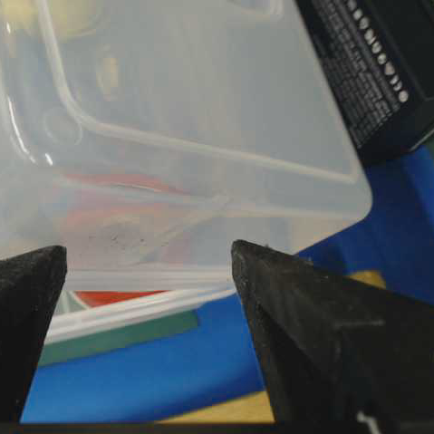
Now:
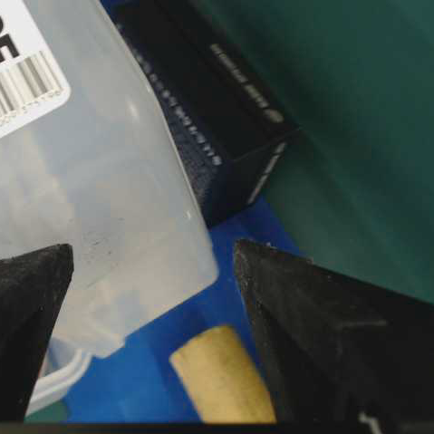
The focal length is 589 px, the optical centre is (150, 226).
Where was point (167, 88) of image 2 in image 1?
[360, 8]
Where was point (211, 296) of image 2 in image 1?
[354, 238]
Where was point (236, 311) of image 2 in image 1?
[378, 258]
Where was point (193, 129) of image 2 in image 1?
[382, 57]
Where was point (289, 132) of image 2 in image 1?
out of view
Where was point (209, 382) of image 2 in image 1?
hidden
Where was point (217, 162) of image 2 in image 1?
[403, 98]
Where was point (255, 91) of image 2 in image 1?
out of view
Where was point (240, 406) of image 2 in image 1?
hidden
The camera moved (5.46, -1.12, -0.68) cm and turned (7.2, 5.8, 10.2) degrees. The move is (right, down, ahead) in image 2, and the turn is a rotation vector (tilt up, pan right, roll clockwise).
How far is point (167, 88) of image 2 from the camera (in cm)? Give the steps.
In image 1: (360, 8)
Lens distortion: small
With the camera's turn undone = (360, 8) rotated by (-7.2, -5.8, -10.2) degrees = (256, 67)
Disparity in x = 256 − 167 = 89 px
Pixels from centre = 256 − 150 = 106 px
Depth = (focal length × move right − pixels from centre × move ahead) / disparity = (589 × 5.46 − 106 × (-0.68)) / 89 = (3215.94 − (-72.08)) / 89 = 3288.02 / 89 = 36.9 cm
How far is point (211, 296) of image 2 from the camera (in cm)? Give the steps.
In image 1: (354, 238)
Lens distortion: small
With the camera's turn undone = (354, 238) rotated by (-7.2, -5.8, -10.2) degrees = (296, 280)
Disparity in x = 296 − 211 = 85 px
Pixels from centre = 296 − 150 = 146 px
Depth = (focal length × move right − pixels from centre × move ahead) / disparity = (589 × 5.46 − 146 × (-0.68)) / 85 = (3215.94 − (-99.28)) / 85 = 3315.22 / 85 = 39.0 cm
